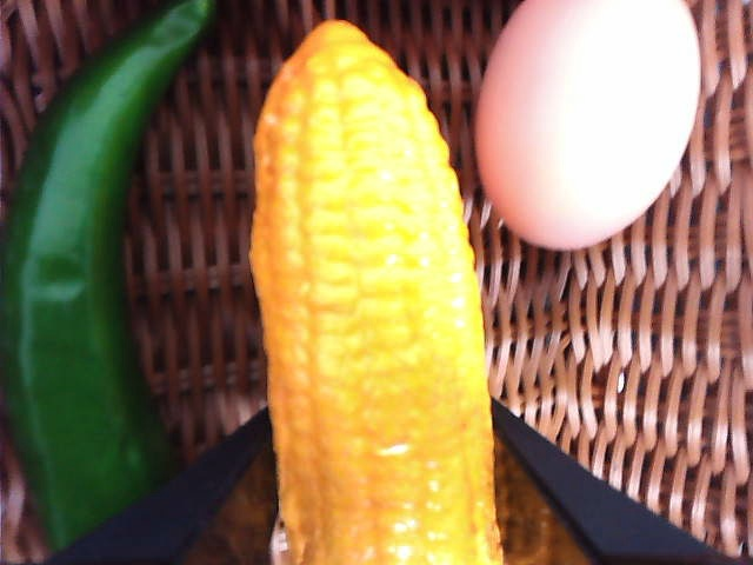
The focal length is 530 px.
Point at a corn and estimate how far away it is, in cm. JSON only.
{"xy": [371, 319], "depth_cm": 8.2}
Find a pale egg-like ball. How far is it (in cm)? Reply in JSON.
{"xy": [588, 118], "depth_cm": 10.7}
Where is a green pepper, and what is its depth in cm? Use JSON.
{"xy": [71, 306], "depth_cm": 9.7}
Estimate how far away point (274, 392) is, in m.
0.089
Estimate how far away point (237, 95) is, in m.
0.125
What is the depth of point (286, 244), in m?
0.085
